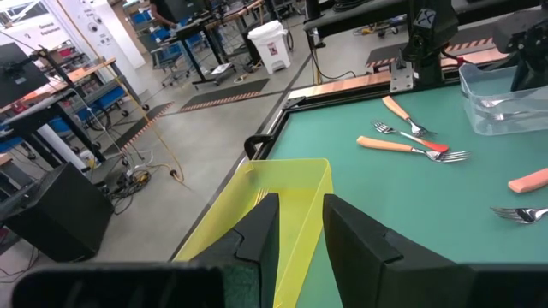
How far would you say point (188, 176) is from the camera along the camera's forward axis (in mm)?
2692

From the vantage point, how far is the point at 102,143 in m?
4.109

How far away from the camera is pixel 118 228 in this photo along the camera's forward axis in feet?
8.037

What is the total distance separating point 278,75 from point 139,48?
392.8 cm

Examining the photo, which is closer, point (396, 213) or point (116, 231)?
point (396, 213)

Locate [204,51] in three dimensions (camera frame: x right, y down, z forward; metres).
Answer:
(-1.426, -2.078, 5.468)

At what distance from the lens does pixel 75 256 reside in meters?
2.201

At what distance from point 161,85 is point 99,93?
2.258 meters

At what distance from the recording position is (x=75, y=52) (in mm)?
4817

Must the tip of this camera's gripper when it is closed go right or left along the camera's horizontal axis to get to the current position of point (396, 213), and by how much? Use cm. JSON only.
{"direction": "right", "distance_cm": 16.8}

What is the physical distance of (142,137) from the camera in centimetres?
408.1

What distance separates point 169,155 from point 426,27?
3.146 metres

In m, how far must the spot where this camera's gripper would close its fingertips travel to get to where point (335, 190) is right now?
0.403

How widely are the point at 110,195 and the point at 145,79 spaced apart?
385.6 centimetres

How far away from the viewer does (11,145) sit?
298.4 centimetres

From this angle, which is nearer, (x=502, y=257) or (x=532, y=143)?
(x=502, y=257)

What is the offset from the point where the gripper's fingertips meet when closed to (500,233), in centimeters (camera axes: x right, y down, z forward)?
(26.3, 7.4, 22.5)

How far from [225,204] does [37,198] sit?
221.6cm

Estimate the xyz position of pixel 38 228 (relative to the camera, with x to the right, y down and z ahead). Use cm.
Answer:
(-171.9, 51.7, 198.6)

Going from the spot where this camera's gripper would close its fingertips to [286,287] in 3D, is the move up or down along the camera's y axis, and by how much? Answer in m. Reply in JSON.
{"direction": "down", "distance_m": 0.142}

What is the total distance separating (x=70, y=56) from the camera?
15.573ft

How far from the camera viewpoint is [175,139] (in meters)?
3.576

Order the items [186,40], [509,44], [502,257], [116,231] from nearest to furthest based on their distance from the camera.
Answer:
[502,257] → [509,44] → [116,231] → [186,40]

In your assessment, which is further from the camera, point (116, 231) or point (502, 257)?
point (116, 231)

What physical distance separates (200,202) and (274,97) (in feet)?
5.599

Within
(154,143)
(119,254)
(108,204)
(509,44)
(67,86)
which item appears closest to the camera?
(509,44)

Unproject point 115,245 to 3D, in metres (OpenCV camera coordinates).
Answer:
(-1.338, 0.735, 2.283)
